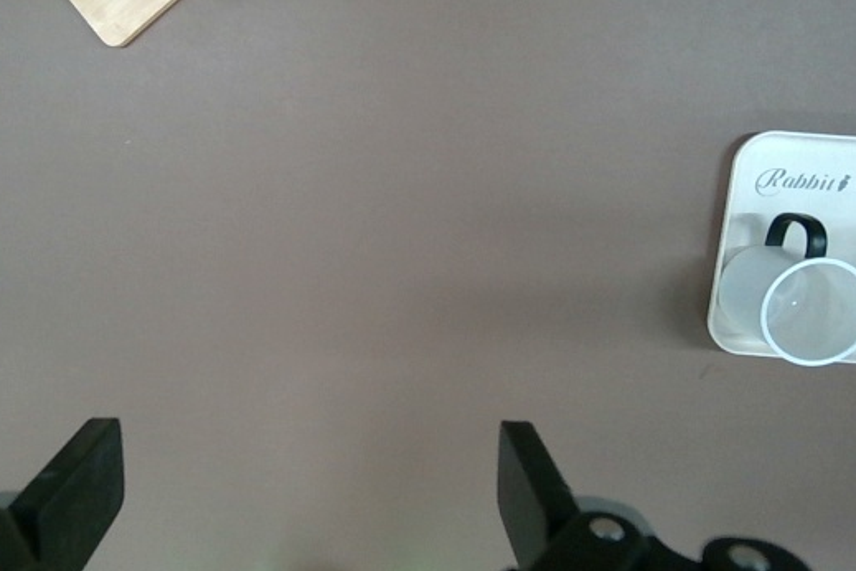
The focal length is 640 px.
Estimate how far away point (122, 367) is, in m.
0.672
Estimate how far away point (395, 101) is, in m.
0.620
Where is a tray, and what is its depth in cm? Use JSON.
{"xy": [785, 170], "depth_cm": 60.9}
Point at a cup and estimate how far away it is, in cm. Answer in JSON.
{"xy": [804, 302], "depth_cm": 60.5}
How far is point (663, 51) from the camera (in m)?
0.602
